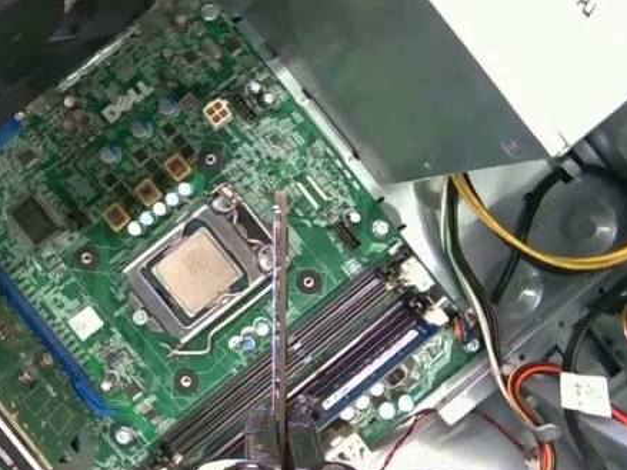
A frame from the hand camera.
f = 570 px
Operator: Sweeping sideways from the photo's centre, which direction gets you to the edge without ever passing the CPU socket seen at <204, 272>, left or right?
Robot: Right.
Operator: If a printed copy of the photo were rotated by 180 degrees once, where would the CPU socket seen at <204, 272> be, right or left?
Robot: Right.
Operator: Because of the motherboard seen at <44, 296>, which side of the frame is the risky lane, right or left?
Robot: Left.
